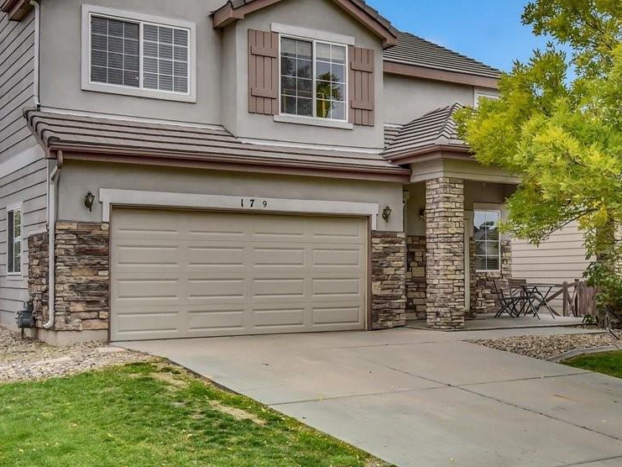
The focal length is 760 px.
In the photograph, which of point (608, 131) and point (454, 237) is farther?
point (454, 237)

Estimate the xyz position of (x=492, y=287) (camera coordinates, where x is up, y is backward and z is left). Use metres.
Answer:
(-1.30, -18.14, -4.37)

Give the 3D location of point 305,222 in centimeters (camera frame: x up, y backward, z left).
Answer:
(21, -1389, 10)

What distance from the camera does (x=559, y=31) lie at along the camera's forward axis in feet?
35.9

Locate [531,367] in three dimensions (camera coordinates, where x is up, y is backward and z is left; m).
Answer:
(-1.85, -10.40, -3.06)

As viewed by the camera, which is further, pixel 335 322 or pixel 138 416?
pixel 335 322

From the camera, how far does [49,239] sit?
11.8 m

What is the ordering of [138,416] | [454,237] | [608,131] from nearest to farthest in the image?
[138,416]
[608,131]
[454,237]

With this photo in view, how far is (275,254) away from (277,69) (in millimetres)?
3509

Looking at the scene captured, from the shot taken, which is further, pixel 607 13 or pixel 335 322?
pixel 335 322

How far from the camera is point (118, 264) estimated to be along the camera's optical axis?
12172 mm

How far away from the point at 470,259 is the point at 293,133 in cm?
594

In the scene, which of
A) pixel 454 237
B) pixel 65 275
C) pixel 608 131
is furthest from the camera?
pixel 454 237

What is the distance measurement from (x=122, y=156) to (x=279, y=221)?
120 inches

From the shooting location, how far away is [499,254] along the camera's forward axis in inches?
725

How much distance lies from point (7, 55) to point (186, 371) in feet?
27.6

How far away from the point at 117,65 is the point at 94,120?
1150 millimetres

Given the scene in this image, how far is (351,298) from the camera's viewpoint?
14.3 metres

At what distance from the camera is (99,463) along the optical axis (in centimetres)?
601

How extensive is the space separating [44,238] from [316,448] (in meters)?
7.37

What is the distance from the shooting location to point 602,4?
33.6 ft

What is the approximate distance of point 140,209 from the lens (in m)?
12.4

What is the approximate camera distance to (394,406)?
7.86 metres
